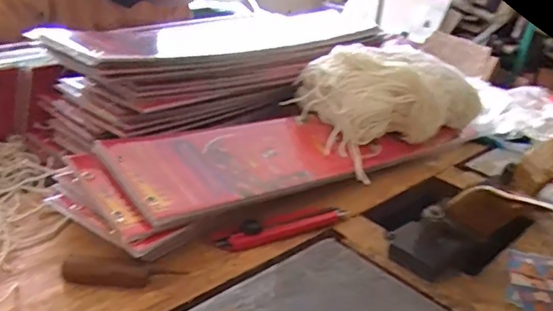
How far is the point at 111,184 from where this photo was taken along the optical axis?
445 mm

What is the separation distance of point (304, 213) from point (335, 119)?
0.150 metres

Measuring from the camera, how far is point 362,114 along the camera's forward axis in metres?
0.618

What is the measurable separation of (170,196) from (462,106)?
47.5 centimetres

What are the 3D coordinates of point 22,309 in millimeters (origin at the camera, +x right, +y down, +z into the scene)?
(-182, 110, 380)

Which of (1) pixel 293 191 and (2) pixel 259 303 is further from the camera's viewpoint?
(1) pixel 293 191

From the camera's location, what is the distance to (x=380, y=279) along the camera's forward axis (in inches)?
18.09

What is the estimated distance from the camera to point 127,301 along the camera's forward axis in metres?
0.401

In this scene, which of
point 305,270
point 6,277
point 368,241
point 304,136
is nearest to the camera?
point 6,277

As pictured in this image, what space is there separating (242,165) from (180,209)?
4.21 inches

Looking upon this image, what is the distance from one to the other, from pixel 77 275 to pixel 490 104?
2.124 feet

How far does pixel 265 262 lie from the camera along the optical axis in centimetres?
46.6

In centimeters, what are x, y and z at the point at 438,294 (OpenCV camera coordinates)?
(14.0, 12.0, 46.1)

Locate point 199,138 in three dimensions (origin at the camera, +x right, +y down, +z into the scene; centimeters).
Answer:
(-7.8, -1.8, 54.3)

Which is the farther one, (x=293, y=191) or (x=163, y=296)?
(x=293, y=191)

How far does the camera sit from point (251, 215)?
484 millimetres

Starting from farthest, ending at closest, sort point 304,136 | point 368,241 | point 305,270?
point 304,136 > point 368,241 > point 305,270

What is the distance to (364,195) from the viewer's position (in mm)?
595

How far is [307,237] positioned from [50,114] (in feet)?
1.011

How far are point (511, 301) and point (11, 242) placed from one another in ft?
1.392

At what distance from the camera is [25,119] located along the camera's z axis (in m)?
0.599

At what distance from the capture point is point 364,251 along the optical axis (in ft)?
1.660
